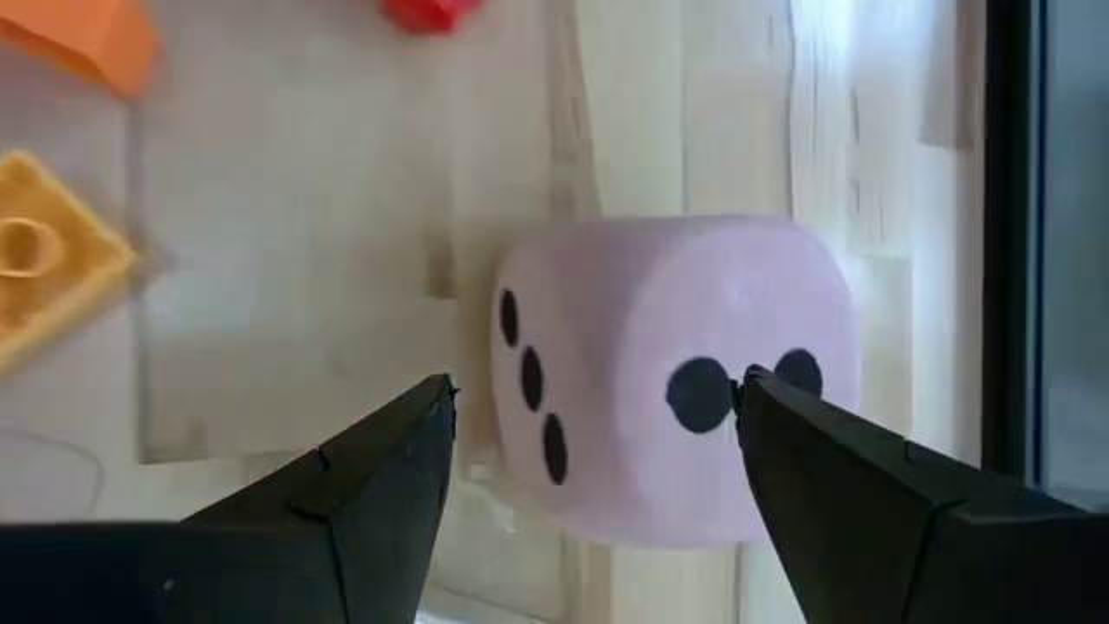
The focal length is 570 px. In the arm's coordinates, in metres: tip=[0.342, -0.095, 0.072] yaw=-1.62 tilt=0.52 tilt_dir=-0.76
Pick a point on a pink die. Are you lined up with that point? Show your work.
Pink die: at (645, 304)
Going straight down, the gripper lands at: (568, 391)
Error right in the picture ~ 0.011 m
Error up in the picture ~ 0.020 m
Picture right, in the arm's axes = (cos(yaw), sin(yaw)) = (cos(-1.62), sin(-1.62)) = (-0.049, -0.999)
Picture up, in the arm's axes = (-sin(yaw), cos(yaw)) = (0.999, -0.049)
Move = error right * picture right + error up * picture up = 0.011 * (-0.049, -0.999) + 0.020 * (0.999, -0.049) = (0.019, -0.012) m
Goal = tip + move = (0.342, -0.095) + (0.019, -0.012) = (0.361, -0.107) m
Length of the move = sqrt(0.019**2 + (-0.012)**2) = 0.022 m
Lined up (within 0.02 m)? 0.022 >= 0.02, so no
